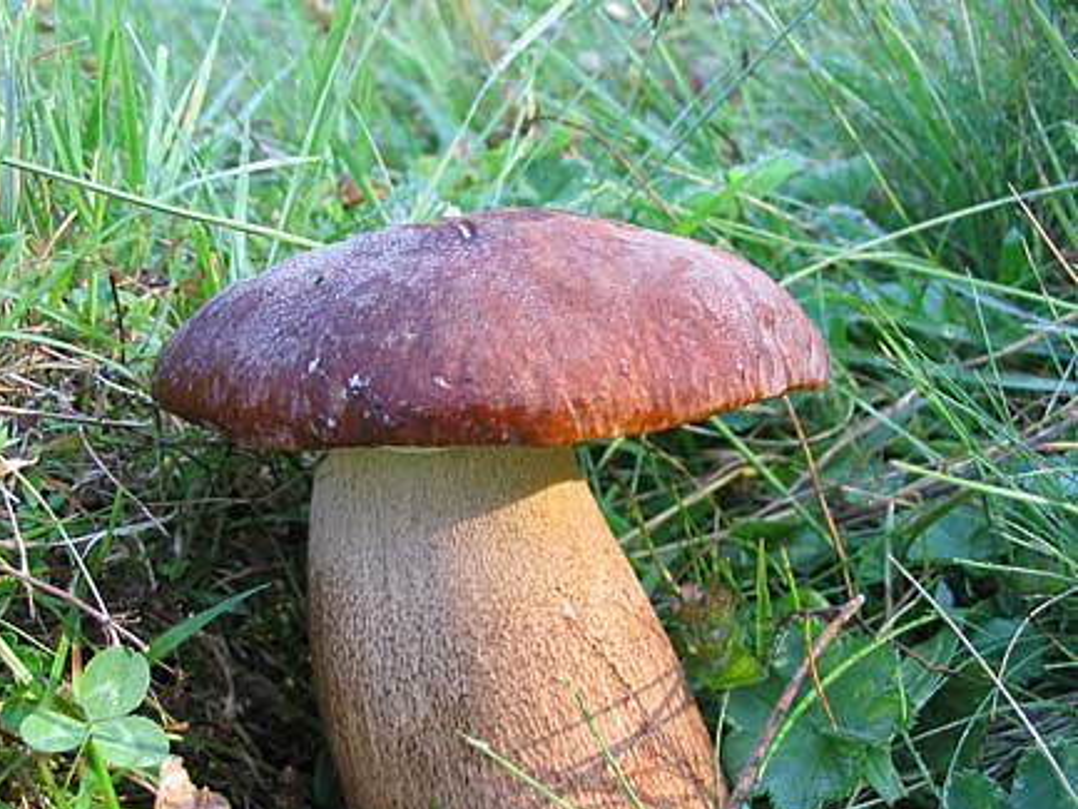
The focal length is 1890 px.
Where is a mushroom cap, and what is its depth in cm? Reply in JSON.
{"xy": [489, 339], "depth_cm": 34.9}
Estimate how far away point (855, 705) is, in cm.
40.7
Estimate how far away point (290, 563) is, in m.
0.451
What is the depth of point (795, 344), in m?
0.378
